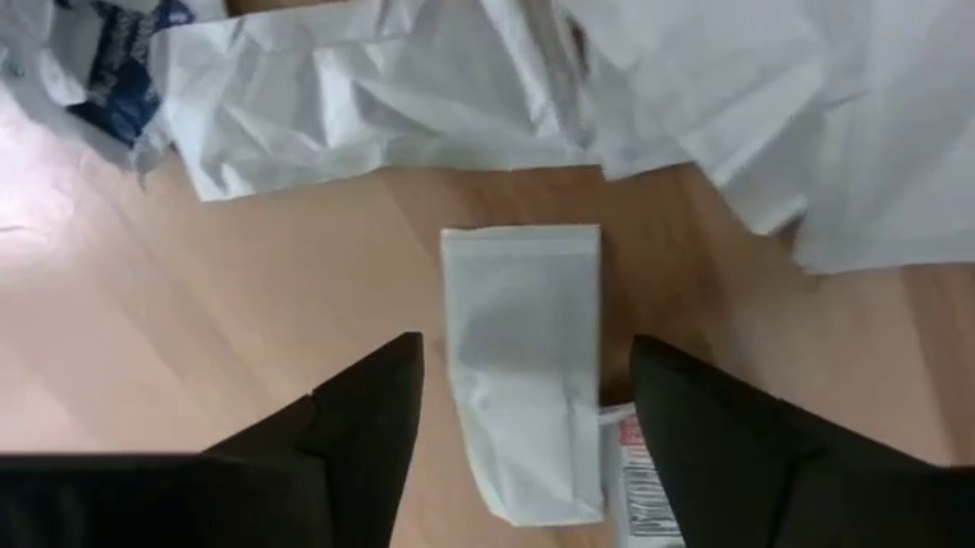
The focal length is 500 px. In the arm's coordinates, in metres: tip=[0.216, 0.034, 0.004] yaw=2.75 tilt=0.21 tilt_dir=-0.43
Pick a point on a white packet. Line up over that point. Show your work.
White packet: pixel (520, 268)
Where the gripper would land: (542, 347)
Error right in the image ≈ -0.005 m
Error up in the image ≈ 0.020 m
Image right, in the arm's axes = (cos(yaw), sin(yaw)) = (cos(2.75), sin(2.75)) = (-0.924, 0.382)
Image up, in the arm's axes = (-sin(yaw), cos(yaw)) = (-0.382, -0.924)
Move = error right × image right + error up × image up = -0.005 × (-0.924, 0.382) + 0.020 × (-0.382, -0.924) = (-0.003, -0.020) m
Target = tip + move = (0.216, 0.034) + (-0.003, -0.020) = (0.213, 0.014) m
Distance to move = √((-0.003)² + (-0.020)²) = 0.02022 m
Lined up before moving (within 0.02 m)? 0.02022 ≥ 0.02, so no
